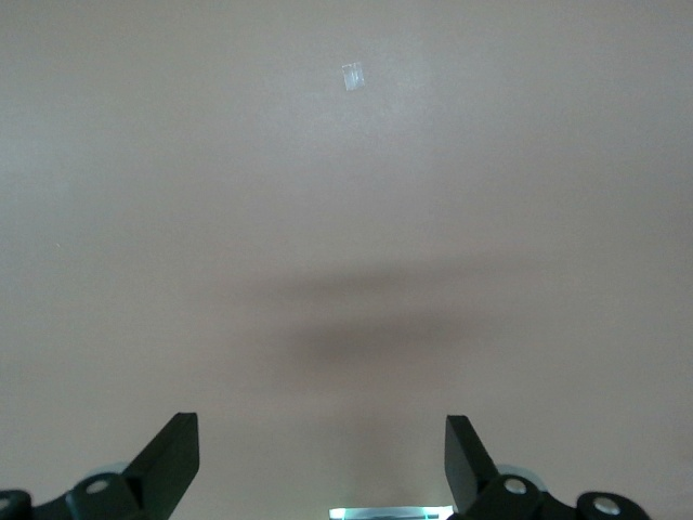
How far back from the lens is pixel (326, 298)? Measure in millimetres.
about 587 mm
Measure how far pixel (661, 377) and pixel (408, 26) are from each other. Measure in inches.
about 22.8 in
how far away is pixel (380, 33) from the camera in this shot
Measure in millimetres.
about 511 mm
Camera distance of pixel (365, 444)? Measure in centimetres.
about 63.1 cm
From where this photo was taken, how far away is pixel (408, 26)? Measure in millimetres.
about 507 mm
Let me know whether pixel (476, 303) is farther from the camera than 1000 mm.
no
